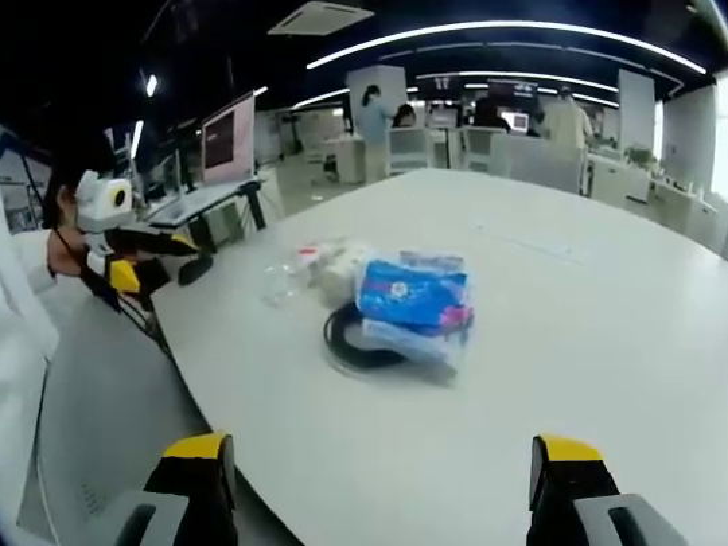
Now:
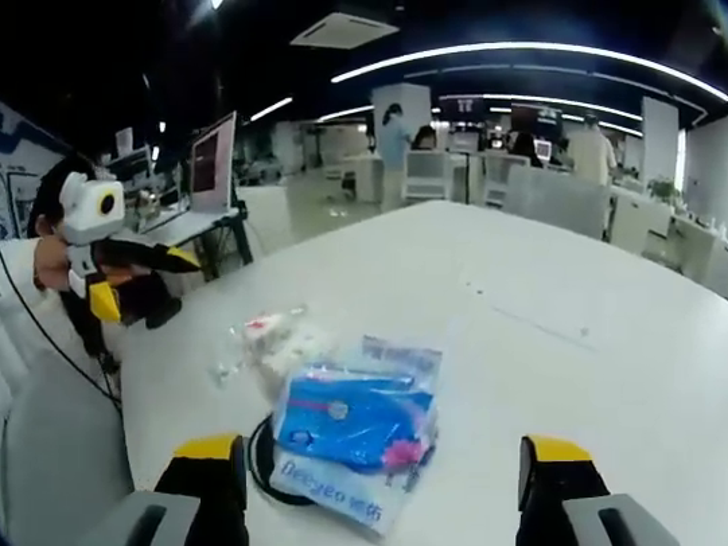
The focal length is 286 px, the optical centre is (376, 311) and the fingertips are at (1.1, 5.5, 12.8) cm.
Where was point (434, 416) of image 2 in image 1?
[469, 294]
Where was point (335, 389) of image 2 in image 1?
[398, 273]
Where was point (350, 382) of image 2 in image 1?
[405, 270]
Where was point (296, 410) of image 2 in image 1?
[369, 290]
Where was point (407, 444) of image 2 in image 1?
[455, 309]
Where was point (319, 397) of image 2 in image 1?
[386, 279]
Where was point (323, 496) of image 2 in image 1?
[404, 344]
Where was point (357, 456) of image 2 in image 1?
[420, 319]
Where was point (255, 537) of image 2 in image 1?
[328, 408]
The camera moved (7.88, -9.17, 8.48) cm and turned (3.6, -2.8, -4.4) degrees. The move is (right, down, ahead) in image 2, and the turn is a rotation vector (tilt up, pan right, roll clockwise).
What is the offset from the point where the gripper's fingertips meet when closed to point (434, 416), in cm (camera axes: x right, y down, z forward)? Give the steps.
Same point in image 1: (469, 294)
Lens distortion: too large to triangulate
Depth ≈ 25.8 cm
Right of the camera ≈ 5.6 cm
Down from the camera ≈ 10.2 cm
From the fingertips = (right, down, depth) - fingertips = (5.6, 10.2, 25.8) - (1.1, 5.5, 12.8) = (4.5, 4.7, 13.0) cm
If I closed now, would that point be between the fingertips? no
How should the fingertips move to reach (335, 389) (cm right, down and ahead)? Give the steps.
Same point in image 1: (398, 273)
Lens distortion: small
Without the rotation = (398, 273) rotated by (-3.6, 2.8, 4.4) degrees = (414, 293)
Disparity in y = 293 - 389 = -96 px
Pixels from centre = 293 - 311 = -18 px
Depth = (focal length * move down - pixels from centre * move ahead) / disparity = (286 * (-9.17) - (-18) * 8.48) / (-96) = (-2622.62 - (-152.64)) / (-96) = -2469.98 / (-96) = 25.7 cm
Right of the camera ≈ -3.8 cm
Down from the camera ≈ 7.3 cm
From the fingertips = (right, down, depth) - fingertips = (-3.8, 7.3, 25.7) - (1.1, 5.5, 12.8) = (-4.9, 1.8, 12.9) cm
If I closed now, would that point be between the fingertips? no
